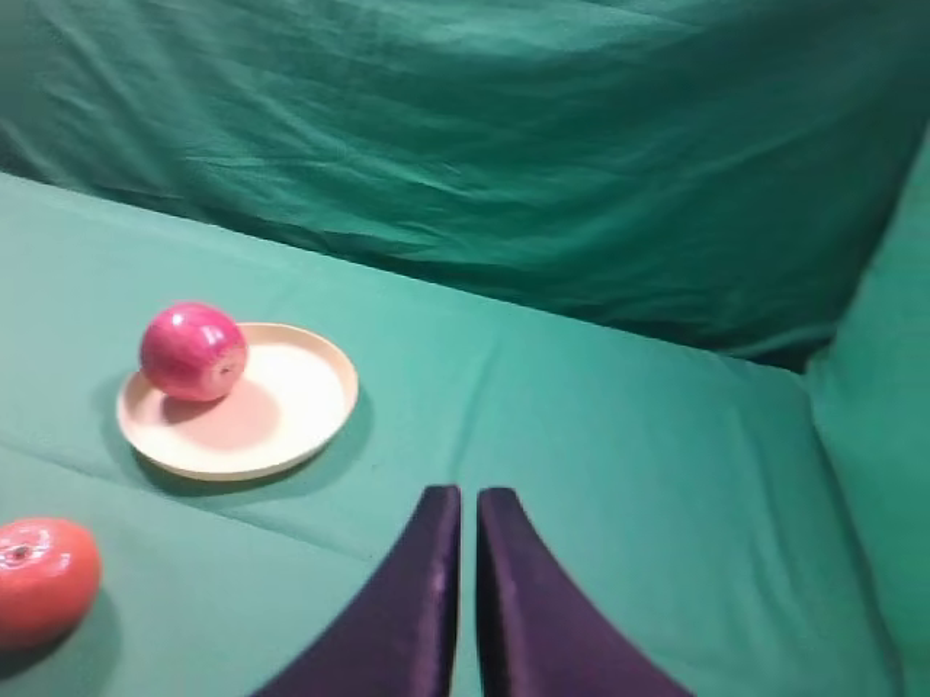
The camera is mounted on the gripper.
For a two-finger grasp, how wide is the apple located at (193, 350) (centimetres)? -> about 8.0 cm
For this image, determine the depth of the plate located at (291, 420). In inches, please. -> about 23.5 in
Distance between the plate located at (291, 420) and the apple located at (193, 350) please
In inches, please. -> about 3.7 in
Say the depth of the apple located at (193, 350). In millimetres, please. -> about 560 mm
